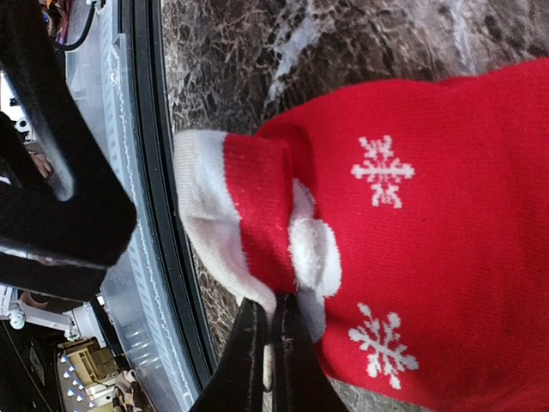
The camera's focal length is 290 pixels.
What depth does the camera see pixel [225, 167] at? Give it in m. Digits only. 0.074
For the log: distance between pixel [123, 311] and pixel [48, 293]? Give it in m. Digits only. 0.345
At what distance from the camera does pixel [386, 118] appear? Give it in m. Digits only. 0.051
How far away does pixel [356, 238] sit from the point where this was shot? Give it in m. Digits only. 0.063
